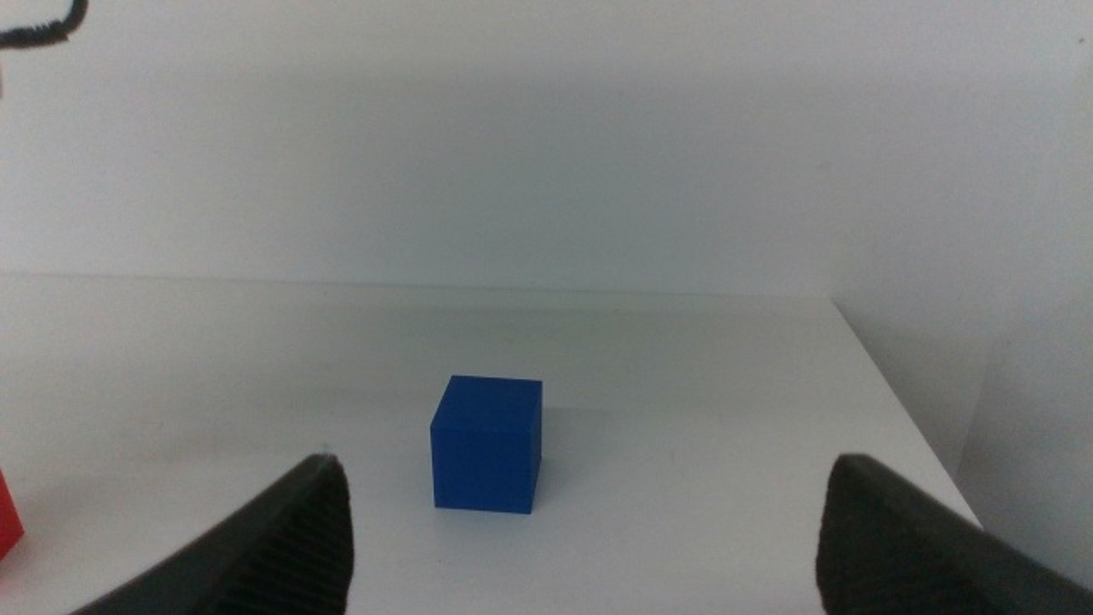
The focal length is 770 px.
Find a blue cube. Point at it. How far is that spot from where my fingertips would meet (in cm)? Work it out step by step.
Where the fingertips would meet: pixel (582, 519), depth ≈ 11.9 cm
Blue cube: pixel (487, 446), depth ≈ 37.7 cm
Ahead = object depth − fingertip depth = 37.7 − 11.9 = 25.8 cm
Right of the fingertips ≈ -3.1 cm
Down from the fingertips ≈ 3.4 cm
Straight-line distance = √(ahead² + right² + down²) = √(25.8² + (-3.1)² + 3.4²) = 26.2 cm
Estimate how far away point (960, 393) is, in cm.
69.0
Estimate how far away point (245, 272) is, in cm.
66.6
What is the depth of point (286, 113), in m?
0.609
